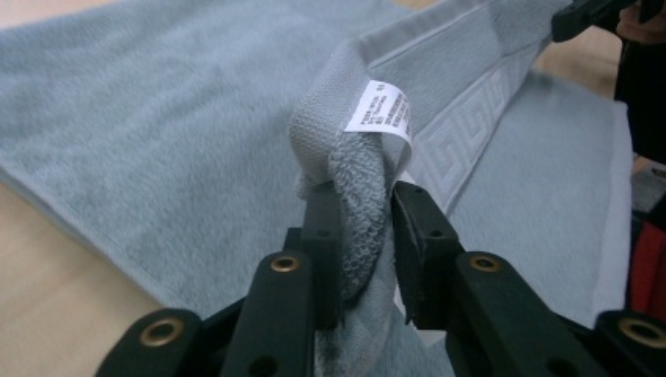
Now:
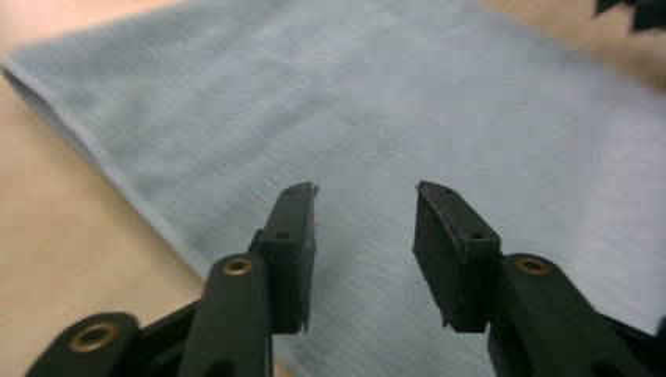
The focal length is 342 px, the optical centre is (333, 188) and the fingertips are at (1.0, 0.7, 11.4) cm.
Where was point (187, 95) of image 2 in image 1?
[84, 92]
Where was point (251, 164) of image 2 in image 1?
[142, 148]
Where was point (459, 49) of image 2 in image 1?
[365, 42]
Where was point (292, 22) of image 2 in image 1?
[200, 25]
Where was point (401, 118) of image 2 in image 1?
[301, 101]
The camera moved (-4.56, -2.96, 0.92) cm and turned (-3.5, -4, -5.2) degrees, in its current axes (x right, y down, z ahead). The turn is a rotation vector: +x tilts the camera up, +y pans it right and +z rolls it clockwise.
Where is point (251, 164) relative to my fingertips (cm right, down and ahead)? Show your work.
Same point in image 1: (142, 148)
Lens distortion: small
Without the rotation = (142, 148) rotated by (3.5, 4, 5.2) degrees = (176, 113)
Disparity in x = 176 − 251 = -75 px
Pixels from centre = 176 − 333 = -157 px
Depth = (focal length × move right − pixels from centre × move ahead) / disparity = (342 × (-4.56) − (-157) × 0.92) / (-75) = (-1559.52 − (-144.44)) / (-75) = -1415.08 / (-75) = 18.9 cm
Right of the camera = (x − centre x) × depth / focal length = (251 − 333) × 18.9 / 342 = -4.5 cm
Down from the camera = (y − centre y) × depth / focal length = (164 − 188) × 18.9 / 342 = -1.3 cm
From the fingertips = (right, down, depth) − fingertips = (-4.5, -1.3, 18.9) − (1.0, 0.7, 11.4) = (-5.5, -2.0, 7.5) cm
Between the fingers? no
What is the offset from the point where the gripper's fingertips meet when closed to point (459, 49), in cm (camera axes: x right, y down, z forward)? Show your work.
Same point in image 1: (365, 42)
Lens distortion: small
Without the rotation = (365, 42) rotated by (3.5, 4, 5.2) degrees = (405, 20)
Disparity in x = 405 − 459 = -54 px
Pixels from centre = 405 − 333 = 72 px
Depth = (focal length × move right − pixels from centre × move ahead) / disparity = (342 × (-4.56) − 72 × 0.92) / (-54) = (-1559.52 − 66.24) / (-54) = -1625.76 / (-54) = 30.1 cm
Right of the camera = (x − centre x) × depth / focal length = (459 − 333) × 30.1 / 342 = 11.1 cm
Down from the camera = (y − centre y) × depth / focal length = (49 − 188) × 30.1 / 342 = -12.2 cm
From the fingertips = (right, down, depth) − fingertips = (11.1, -12.2, 30.1) − (1.0, 0.7, 11.4) = (10.1, -12.9, 18.7) cm
Between the fingers? no
